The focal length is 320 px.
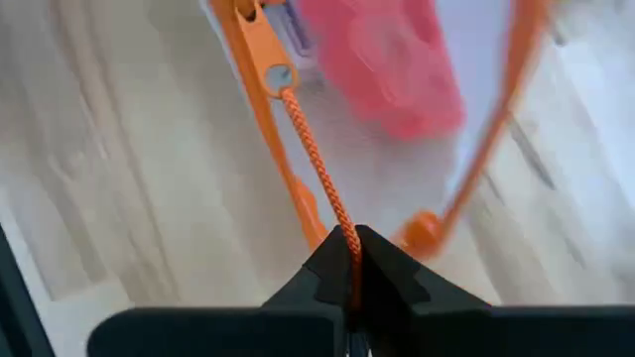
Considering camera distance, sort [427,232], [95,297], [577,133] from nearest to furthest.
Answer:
1. [95,297]
2. [427,232]
3. [577,133]

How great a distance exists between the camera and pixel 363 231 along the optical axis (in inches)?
3.86

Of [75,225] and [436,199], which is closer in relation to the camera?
[75,225]

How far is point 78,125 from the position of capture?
0.163 meters

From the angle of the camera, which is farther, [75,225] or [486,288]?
[486,288]

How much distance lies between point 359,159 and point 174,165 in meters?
0.105

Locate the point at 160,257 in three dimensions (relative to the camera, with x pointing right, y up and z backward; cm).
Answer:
(-8.2, -4.0, -16.4)

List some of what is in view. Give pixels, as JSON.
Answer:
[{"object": "orange zipper cord", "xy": [317, 170]}]

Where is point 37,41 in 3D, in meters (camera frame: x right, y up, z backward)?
(-0.144, 0.071, -0.162)

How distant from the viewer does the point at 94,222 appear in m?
0.160

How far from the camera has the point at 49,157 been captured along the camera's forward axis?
158 millimetres

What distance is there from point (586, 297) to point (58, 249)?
1.065ft

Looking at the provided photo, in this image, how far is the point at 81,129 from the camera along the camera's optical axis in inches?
6.40

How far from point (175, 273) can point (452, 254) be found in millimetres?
163

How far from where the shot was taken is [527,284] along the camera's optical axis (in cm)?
21.2

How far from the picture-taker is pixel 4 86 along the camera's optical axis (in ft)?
0.516

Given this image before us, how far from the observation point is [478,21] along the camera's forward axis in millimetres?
228
